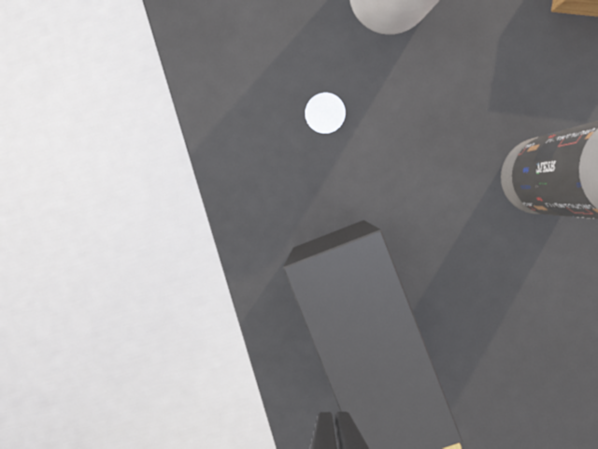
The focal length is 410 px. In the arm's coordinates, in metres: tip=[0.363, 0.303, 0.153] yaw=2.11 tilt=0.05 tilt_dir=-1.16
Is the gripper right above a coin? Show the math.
Coin: pixel (325, 113)
Spot straight below the gripper: (329, 353)
Gap right in the image ≈ 0.001 m
Gap up in the image ≈ 0.126 m
Image right, in the arm's axes = (cos(yaw), sin(yaw)) = (cos(2.11), sin(2.11)) = (-0.513, 0.858)
Image up, in the arm's axes = (-sin(yaw), cos(yaw)) = (-0.858, -0.513)
Move = gap right × image right + gap up × image up = 0.001 × (-0.513, 0.858) + 0.126 × (-0.858, -0.513) = (-0.109, -0.064) m
Goal = tip + move = (0.363, 0.303) + (-0.109, -0.064) = (0.254, 0.239) m
Distance to move = √((-0.109)² + (-0.064)²) = 0.126 m
Lined up (within 0.02 m)? 0.126 ≥ 0.02, so no
